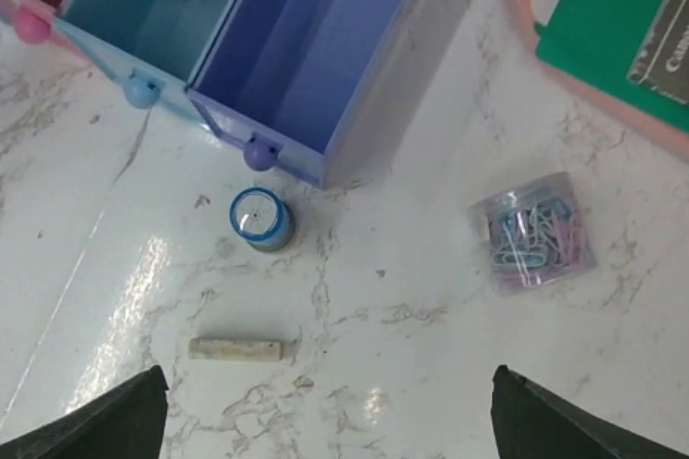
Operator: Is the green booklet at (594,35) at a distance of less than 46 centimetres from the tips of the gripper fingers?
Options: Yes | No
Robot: Yes
